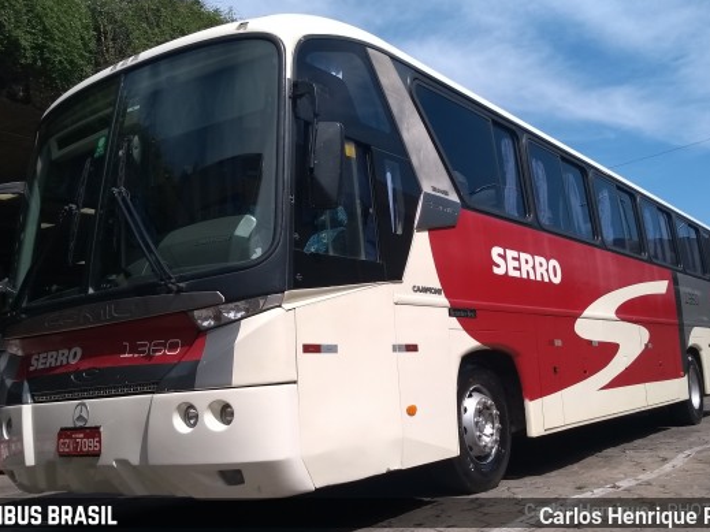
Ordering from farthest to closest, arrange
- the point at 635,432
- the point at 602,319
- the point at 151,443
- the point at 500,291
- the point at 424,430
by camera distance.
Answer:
the point at 635,432
the point at 602,319
the point at 500,291
the point at 424,430
the point at 151,443

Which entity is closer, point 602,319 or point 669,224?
point 602,319

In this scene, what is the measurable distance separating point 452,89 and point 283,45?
2.39m

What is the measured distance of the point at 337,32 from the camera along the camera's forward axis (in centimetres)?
553

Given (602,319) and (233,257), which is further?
(602,319)

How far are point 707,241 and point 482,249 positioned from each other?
9.78 metres

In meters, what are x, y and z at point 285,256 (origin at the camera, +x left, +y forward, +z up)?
(0.40, 4.57, 0.05)

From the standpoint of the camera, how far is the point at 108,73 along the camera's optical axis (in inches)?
226

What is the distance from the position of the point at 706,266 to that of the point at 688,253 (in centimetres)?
115

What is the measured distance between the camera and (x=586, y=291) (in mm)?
8618

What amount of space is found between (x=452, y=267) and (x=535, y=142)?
2691mm

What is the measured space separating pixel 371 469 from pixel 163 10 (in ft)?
32.4

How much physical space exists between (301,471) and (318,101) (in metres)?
2.21

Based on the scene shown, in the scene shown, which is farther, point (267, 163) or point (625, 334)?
point (625, 334)

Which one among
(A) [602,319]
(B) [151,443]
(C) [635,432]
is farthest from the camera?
(C) [635,432]

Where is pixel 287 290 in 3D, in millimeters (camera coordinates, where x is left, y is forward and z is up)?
(379, 4544, -139)

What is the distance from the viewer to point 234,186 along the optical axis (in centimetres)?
479

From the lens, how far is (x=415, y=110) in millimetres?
6234

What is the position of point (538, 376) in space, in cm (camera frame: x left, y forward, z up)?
(-164, 723, -99)

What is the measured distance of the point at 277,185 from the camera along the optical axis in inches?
185

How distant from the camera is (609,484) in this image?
6.99 meters

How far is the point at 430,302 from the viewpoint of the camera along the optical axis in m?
5.84

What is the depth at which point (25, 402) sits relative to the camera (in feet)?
17.2
